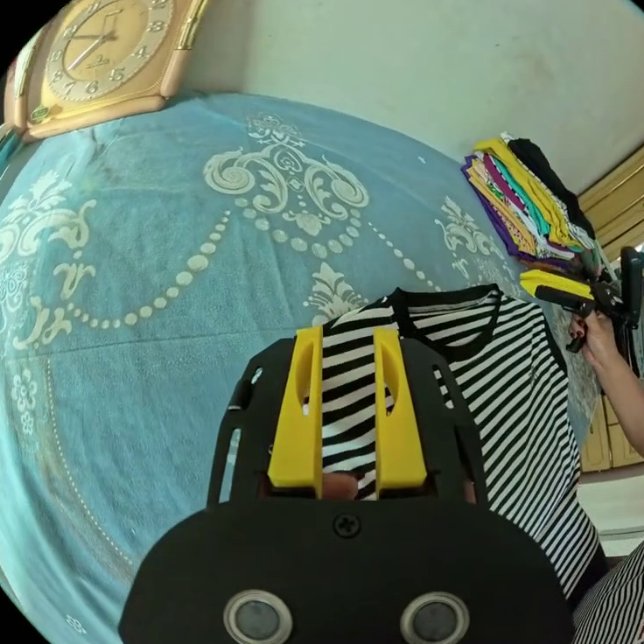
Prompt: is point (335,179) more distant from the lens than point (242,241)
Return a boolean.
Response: true

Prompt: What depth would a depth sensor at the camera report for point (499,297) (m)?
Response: 0.38 meters

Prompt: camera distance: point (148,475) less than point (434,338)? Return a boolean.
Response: true

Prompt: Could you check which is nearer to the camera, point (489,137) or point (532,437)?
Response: point (532,437)

